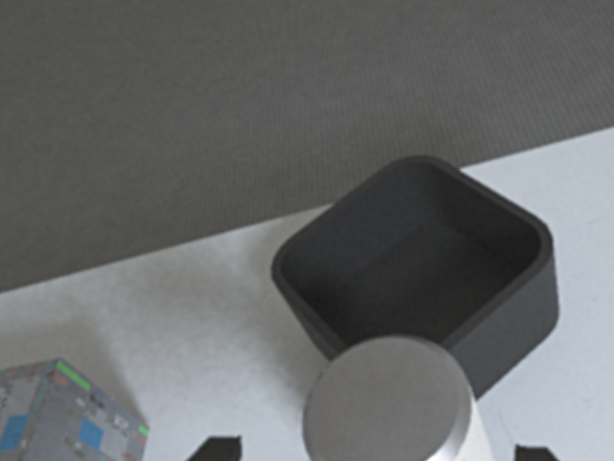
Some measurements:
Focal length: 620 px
Prompt: Depth reading at the can seen at (408, 451)?
Response: Somewhere near 0.21 metres.

Prompt: What distance separates the spot at (527, 119) from the camera?
Response: Roughly 1.61 metres from the viewpoint.

Prompt: Order the spot at (36, 109) and the bin seen at (425, 269) by distance to the camera: which is closest?
Response: It's the bin seen at (425, 269).

Prompt: Any idea how far the bin seen at (425, 269) is from the can seen at (408, 451)?
Response: Around 0.22 metres.

